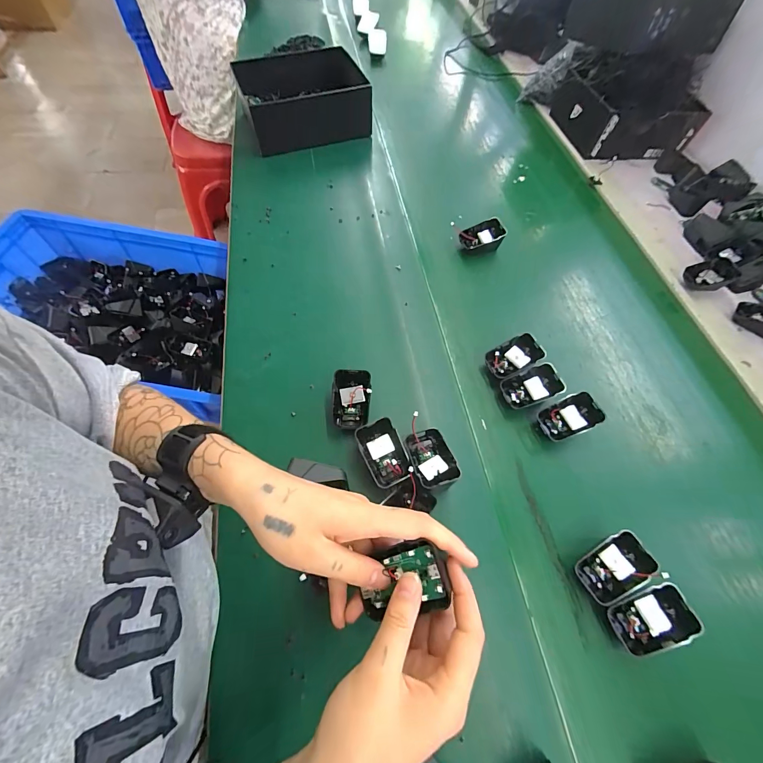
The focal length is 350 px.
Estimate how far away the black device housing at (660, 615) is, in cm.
33.0
